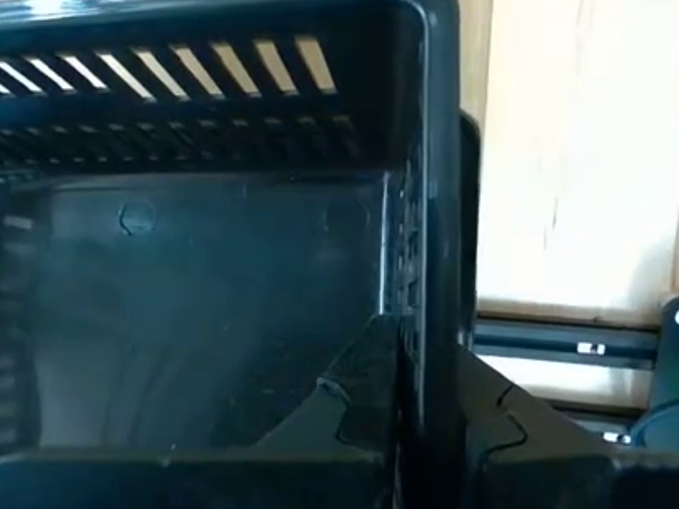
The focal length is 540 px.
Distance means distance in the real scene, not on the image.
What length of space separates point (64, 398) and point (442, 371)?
0.152 metres

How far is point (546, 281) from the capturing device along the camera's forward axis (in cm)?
31.0

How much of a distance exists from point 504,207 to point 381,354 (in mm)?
241

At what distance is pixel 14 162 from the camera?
184 mm

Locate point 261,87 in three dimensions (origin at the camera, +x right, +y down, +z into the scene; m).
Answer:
(-0.017, -0.037, 0.121)

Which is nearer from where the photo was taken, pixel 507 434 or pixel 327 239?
pixel 507 434

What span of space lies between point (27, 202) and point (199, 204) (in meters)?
0.065

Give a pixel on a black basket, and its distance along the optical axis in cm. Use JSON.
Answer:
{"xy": [155, 261], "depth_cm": 17.8}

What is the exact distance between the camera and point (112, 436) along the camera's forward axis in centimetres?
17.5

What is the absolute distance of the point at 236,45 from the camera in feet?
0.344

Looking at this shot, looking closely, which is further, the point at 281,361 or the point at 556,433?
the point at 281,361

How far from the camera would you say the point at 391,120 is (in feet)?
0.433

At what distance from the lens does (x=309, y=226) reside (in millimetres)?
169

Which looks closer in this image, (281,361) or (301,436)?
(301,436)

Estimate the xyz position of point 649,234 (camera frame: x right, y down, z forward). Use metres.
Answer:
(0.170, -0.011, 0.288)

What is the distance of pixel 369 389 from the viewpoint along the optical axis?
7.3 centimetres

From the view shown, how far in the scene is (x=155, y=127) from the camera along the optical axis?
0.147 metres
